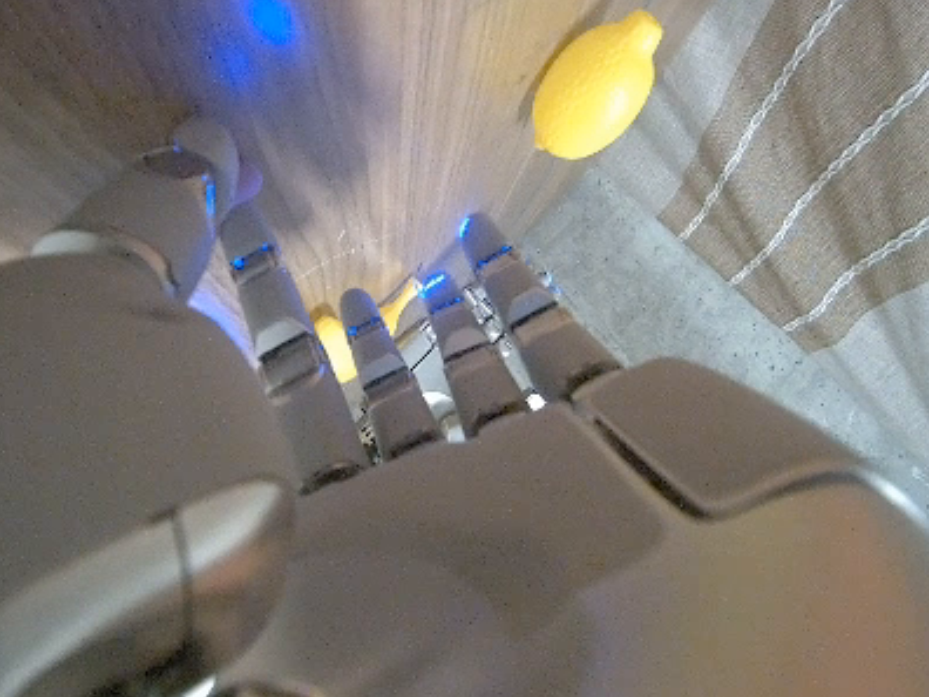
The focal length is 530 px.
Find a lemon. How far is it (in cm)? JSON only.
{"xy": [597, 80], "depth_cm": 27.4}
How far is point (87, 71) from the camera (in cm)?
9.5
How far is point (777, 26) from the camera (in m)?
0.55
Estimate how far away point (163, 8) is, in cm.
9.7
